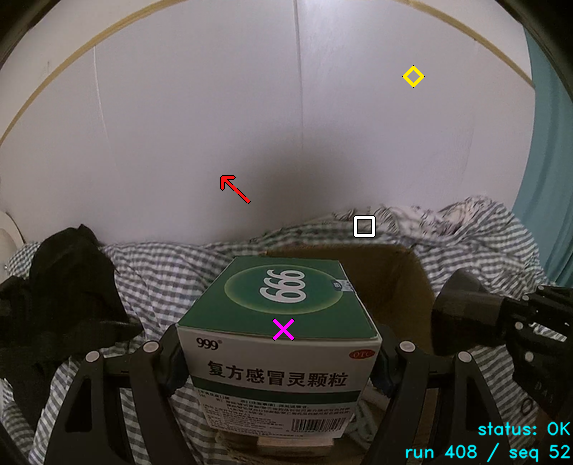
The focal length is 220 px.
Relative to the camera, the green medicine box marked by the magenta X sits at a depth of 75 mm.
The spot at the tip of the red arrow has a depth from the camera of 414 mm.
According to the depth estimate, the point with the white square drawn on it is 429 mm from the camera.
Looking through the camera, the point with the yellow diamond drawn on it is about 267 mm away.
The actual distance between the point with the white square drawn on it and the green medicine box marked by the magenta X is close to 400 mm.
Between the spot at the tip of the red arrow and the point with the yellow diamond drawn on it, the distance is 434 mm.
